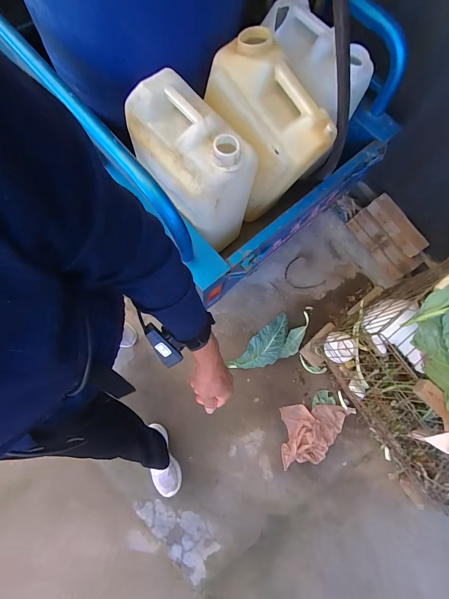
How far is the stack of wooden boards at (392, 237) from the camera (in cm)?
125.1
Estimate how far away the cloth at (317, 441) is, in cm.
121.3
